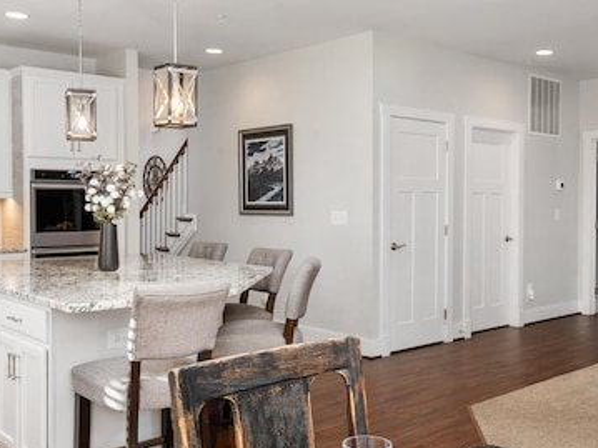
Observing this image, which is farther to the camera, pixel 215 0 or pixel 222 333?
pixel 215 0

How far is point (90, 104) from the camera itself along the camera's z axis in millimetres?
4486

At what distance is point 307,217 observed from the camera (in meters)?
6.43

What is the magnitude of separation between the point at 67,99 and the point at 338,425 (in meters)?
2.62

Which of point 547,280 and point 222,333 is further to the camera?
point 547,280

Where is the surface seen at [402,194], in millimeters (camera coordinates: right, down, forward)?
(912, -263, 5996)

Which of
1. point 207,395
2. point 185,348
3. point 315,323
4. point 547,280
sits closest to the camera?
point 207,395

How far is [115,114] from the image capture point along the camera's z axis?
6.77m

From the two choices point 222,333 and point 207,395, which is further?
point 222,333

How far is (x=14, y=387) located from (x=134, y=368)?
987 mm

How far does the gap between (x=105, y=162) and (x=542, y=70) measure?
4.66 metres

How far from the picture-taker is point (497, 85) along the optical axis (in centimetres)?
687

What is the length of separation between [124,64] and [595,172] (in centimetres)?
538

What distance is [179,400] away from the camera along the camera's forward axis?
4.19 feet

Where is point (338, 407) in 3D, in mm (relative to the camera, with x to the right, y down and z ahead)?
(264, 1177, 4448)

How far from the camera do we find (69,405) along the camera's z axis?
10.3 ft

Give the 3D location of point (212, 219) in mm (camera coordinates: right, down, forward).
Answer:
(-932, -56, 7676)

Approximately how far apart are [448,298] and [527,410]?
2159mm

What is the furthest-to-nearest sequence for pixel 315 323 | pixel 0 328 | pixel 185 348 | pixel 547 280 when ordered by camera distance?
pixel 547 280
pixel 315 323
pixel 0 328
pixel 185 348

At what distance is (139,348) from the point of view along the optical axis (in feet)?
8.93

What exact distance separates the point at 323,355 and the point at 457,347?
196 inches

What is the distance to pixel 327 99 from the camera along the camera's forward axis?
616cm

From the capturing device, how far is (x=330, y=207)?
618cm
